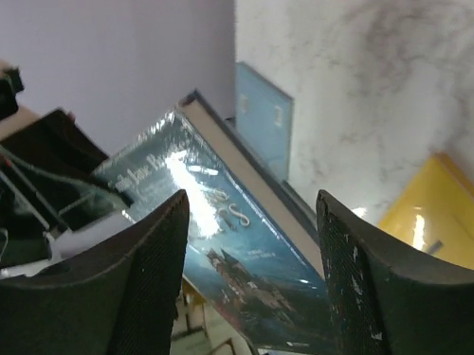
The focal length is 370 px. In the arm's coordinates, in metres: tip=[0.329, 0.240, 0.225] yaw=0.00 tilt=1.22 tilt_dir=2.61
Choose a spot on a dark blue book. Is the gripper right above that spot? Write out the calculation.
Dark blue book: at (252, 262)
Going straight down, the gripper lands: right of the image
Gap right in the image ≈ -0.065 m
Gap up in the image ≈ -0.090 m
Image right, in the arm's axes = (cos(yaw), sin(yaw)) = (cos(0.00), sin(0.00)) = (1.000, 0.000)
Image up, in the arm's axes = (-sin(yaw), cos(yaw)) = (0.000, 1.000)
Move = gap right × image right + gap up × image up = -0.065 × (1.000, 0.000) + (-0.090) × (0.000, 1.000) = (-0.065, -0.090) m
Target = tip + move = (0.329, 0.240) + (-0.065, -0.090) = (0.264, 0.150) m
Distance to move = √((-0.065)² + (-0.090)²) = 0.111 m
Lined up (within 0.02 m)? 0.111 ≥ 0.02, so no
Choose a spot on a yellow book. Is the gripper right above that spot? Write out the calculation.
Yellow book: at (442, 217)
Going straight down, the gripper lands: right of the image
Gap right in the image ≈ -0.066 m
Gap up in the image ≈ -0.101 m
Image right, in the arm's axes = (cos(yaw), sin(yaw)) = (cos(0.00), sin(0.00)) = (1.000, 0.000)
Image up, in the arm's axes = (-sin(yaw), cos(yaw)) = (0.000, 1.000)
Move = gap right × image right + gap up × image up = -0.066 × (1.000, 0.000) + (-0.101) × (0.000, 1.000) = (-0.066, -0.101) m
Target = tip + move = (0.329, 0.240) + (-0.066, -0.101) = (0.263, 0.139) m
Distance to move = √((-0.066)² + (-0.101)²) = 0.121 m
Lined up (within 0.02 m)? 0.121 ≥ 0.02, so no
